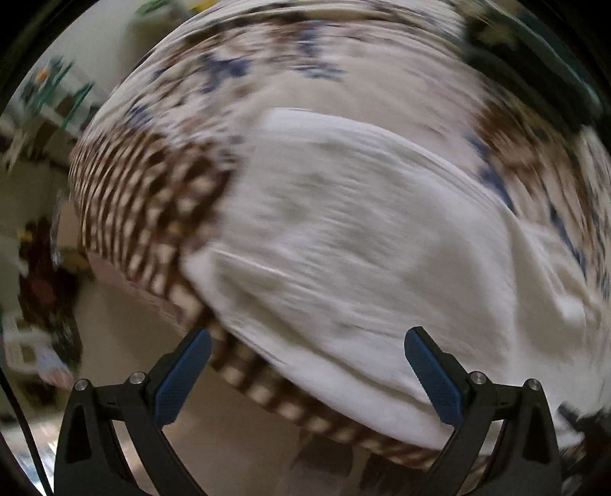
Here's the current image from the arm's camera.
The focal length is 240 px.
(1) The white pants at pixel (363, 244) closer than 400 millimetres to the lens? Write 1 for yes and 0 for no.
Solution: 1
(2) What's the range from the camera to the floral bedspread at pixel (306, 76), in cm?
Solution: Maybe 24.9 centimetres.
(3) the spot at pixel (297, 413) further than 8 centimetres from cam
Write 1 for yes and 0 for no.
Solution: 1
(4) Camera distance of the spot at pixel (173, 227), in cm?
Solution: I'd estimate 21.6 centimetres.
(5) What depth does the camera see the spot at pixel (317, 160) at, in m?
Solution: About 0.157 metres.
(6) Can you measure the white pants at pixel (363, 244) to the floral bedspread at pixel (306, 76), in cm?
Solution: Roughly 26.0 centimetres in a straight line.
